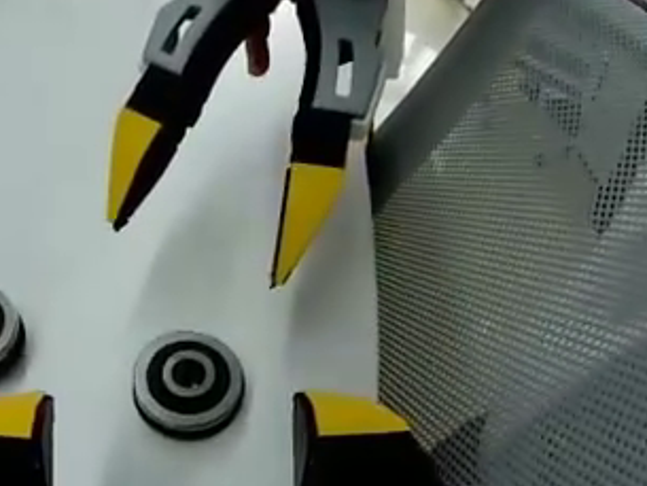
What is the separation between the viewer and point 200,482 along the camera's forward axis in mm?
148

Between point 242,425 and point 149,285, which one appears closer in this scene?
point 242,425

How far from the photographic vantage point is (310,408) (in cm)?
10.5

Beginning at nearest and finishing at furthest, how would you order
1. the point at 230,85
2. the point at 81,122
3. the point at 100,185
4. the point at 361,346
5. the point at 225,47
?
the point at 225,47
the point at 361,346
the point at 100,185
the point at 81,122
the point at 230,85

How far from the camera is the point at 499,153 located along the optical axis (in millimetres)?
253

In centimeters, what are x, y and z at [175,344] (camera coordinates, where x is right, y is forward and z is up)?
(-5.6, 16.5, -4.1)

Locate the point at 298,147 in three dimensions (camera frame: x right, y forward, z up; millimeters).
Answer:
(-9, 165, 35)

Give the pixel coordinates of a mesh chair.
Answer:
(584, 315)

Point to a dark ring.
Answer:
(143,387)

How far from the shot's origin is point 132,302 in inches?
7.51

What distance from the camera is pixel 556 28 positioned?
0.744ft

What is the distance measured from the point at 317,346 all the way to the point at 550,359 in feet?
0.376

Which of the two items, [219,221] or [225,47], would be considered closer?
[225,47]

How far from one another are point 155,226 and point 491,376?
0.192 metres

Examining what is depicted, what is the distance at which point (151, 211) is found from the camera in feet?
0.758

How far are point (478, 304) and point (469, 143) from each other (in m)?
0.103

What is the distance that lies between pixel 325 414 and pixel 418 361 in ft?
0.483

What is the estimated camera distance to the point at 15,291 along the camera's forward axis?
173mm

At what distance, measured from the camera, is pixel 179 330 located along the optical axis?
18.9 centimetres
